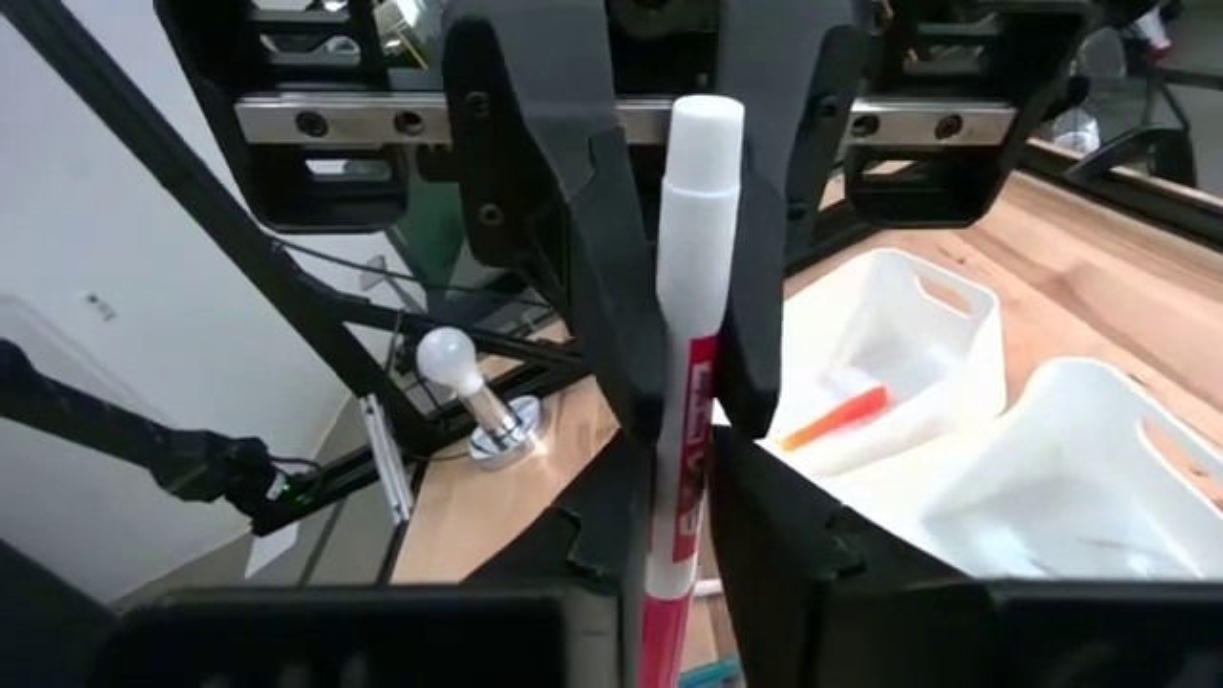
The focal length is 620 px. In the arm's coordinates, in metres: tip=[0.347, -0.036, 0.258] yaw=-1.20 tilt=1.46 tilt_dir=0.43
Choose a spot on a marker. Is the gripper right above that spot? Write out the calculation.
Marker: at (698, 213)
Going straight down, the gripper lands at: (683, 448)
Offset right in the picture ≈ 0.021 m
Offset up in the picture ≈ -0.007 m, after correcting for the viewing angle (in raw pixels, the point is above the landing spot)
Picture right, in the arm's axes = (cos(yaw), sin(yaw)) = (cos(-1.20), sin(-1.20)) = (0.362, -0.932)
Picture up, in the arm's axes = (-sin(yaw), cos(yaw)) = (0.932, 0.362)
Move = offset right × picture right + offset up × picture up = 0.021 × (0.362, -0.932) + (-0.007) × (0.932, 0.362) = (0.001, -0.022) m
New position = tip + move = (0.347, -0.036) + (0.001, -0.022) = (0.348, -0.058) m
Distance to move = √(0.001² + (-0.022)²) = 0.022 m
Lined up (within 0.02 m)? 0.022 ≥ 0.02, so no
